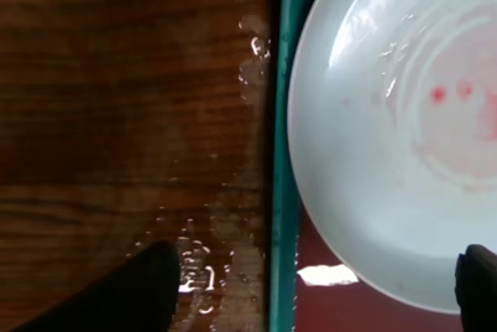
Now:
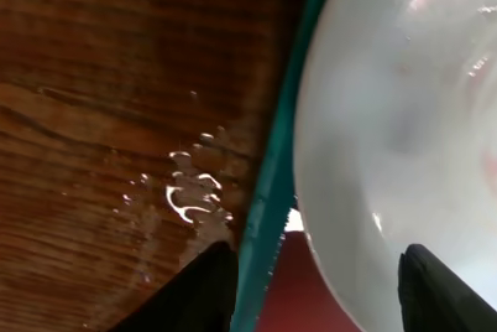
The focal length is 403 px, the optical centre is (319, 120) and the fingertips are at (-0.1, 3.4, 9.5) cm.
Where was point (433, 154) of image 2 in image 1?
[380, 153]
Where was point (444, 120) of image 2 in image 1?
[384, 127]
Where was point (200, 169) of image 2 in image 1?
[226, 209]
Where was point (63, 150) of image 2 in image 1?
[124, 222]
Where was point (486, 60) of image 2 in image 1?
[394, 83]
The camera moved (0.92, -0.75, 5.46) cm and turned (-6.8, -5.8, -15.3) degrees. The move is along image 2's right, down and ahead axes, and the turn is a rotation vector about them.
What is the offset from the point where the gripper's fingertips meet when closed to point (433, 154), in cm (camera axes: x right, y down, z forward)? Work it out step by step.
Match in image 1: (380, 153)
Lens distortion: small
With the camera's turn undone = (380, 153) rotated by (6.8, 5.8, 15.3) degrees = (417, 126)
Shift in y = 126 - 154 = -28 px
Pixels from centre = 126 - 120 = 6 px
Depth = (focal length * move down - pixels from centre * move ahead) / shift = (403 * (-0.75) - 6 * 5.46) / (-28) = (-302.25 - 32.76) / (-28) = -335.01 / (-28) = 12.0 cm
Right of the camera = (x - centre x) * depth / focal length = (433 - 319) * 12.0 / 403 = 3.4 cm
Down from the camera = (y - centre y) * depth / focal length = (154 - 120) * 12.0 / 403 = 1.0 cm
From the fingertips = (right, down, depth) - fingertips = (3.4, 1.0, 12.0) - (-0.1, 3.4, 9.5) = (3.5, -2.4, 2.5) cm
Between the fingers? no
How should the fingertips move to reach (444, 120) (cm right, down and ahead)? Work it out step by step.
Match in image 1: (384, 127)
Lens distortion: small
With the camera's turn undone = (384, 127) rotated by (6.8, 5.8, 15.3) degrees = (429, 102)
Shift in y = 102 - 120 = -18 px
Pixels from centre = 102 - 120 = -18 px
Depth = (focal length * move down - pixels from centre * move ahead) / shift = (403 * (-0.75) - (-18) * 5.46) / (-18) = (-302.25 - (-98.28)) / (-18) = -203.97 / (-18) = 11.3 cm
Right of the camera = (x - centre x) * depth / focal length = (444 - 319) * 11.3 / 403 = 3.5 cm
Down from the camera = (y - centre y) * depth / focal length = (120 - 120) * 11.3 / 403 = 0.0 cm
From the fingertips = (right, down, depth) - fingertips = (3.5, 0.0, 11.3) - (-0.1, 3.4, 9.5) = (3.6, -3.4, 1.8) cm
Between the fingers? no
